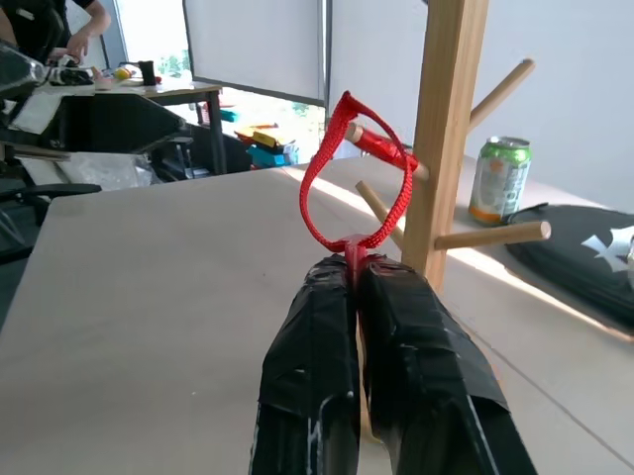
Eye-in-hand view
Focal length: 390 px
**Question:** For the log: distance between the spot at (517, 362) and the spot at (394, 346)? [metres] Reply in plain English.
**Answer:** Estimated: 0.304m.

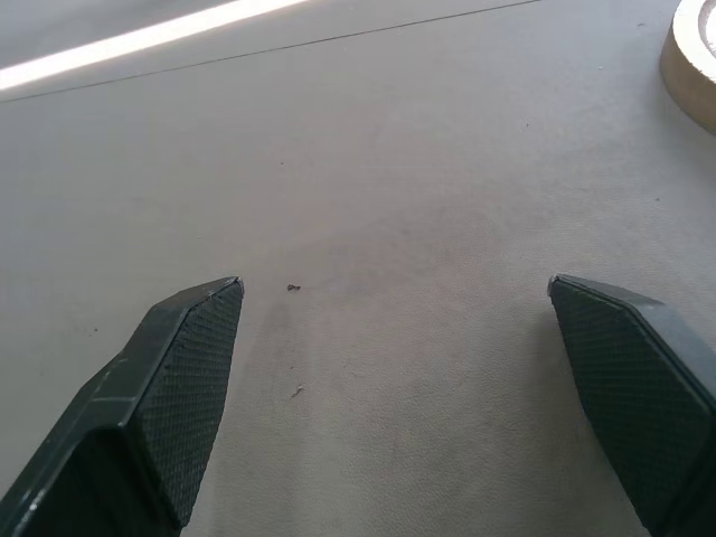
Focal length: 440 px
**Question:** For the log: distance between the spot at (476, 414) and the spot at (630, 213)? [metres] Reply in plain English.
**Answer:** Estimated: 0.067m.

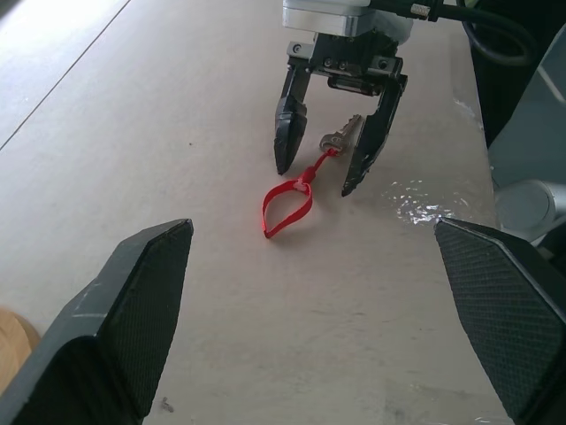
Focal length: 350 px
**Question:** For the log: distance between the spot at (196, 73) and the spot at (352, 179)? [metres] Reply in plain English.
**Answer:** Estimated: 0.195m.

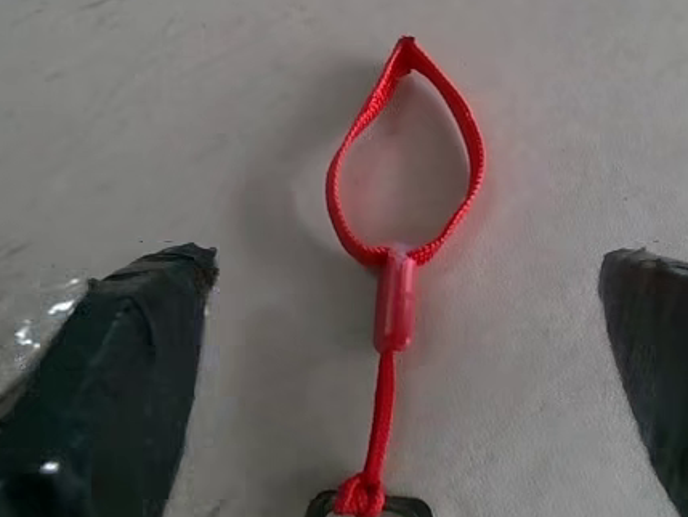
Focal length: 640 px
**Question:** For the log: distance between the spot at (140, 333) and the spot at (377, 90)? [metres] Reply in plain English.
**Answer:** Estimated: 0.079m.

